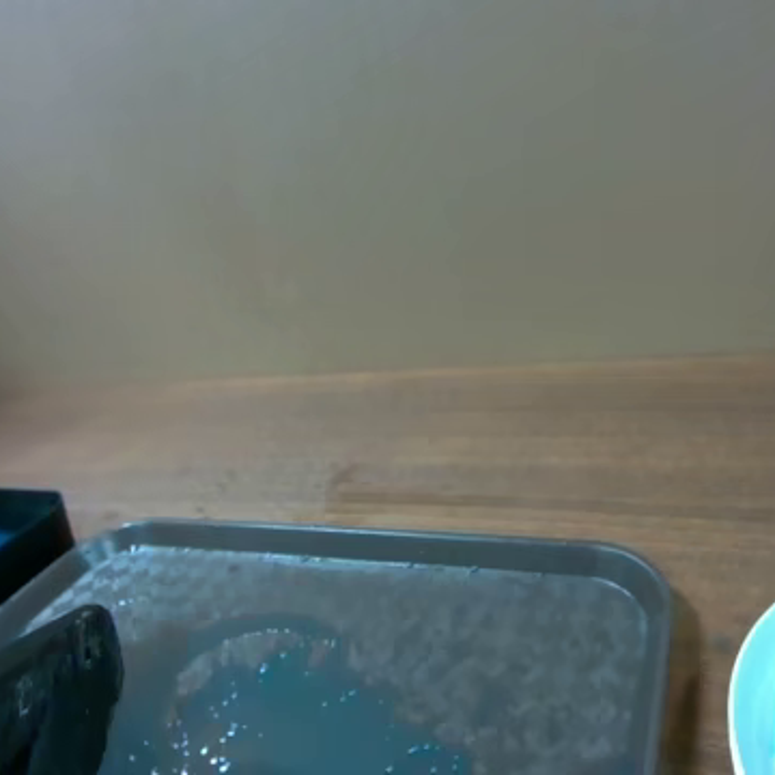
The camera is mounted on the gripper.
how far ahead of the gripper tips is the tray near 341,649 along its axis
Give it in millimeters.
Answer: 201 mm
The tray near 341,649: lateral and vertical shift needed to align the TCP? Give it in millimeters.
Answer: 61 mm to the left / 205 mm down
